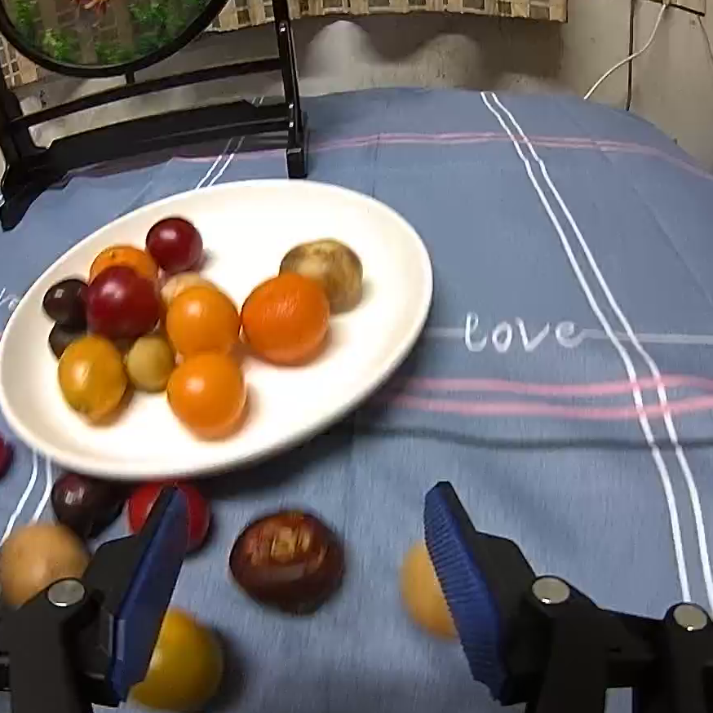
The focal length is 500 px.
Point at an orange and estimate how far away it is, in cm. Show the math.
Location: (286, 311)
Edge pixels: (270, 278), (304, 361)
Apparent span = √((304 - 270)² + (361 - 278)²) = 90 px
Actual span ≈ 4.4 cm
Distance from the camera = focal length × actual span / apparent span = 500 × 4.4 / 90 = 24.4 cm
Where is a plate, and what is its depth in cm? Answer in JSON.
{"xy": [250, 223], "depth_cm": 35.3}
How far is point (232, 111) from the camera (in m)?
0.477
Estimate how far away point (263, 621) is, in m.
0.169
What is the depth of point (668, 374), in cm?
20.8
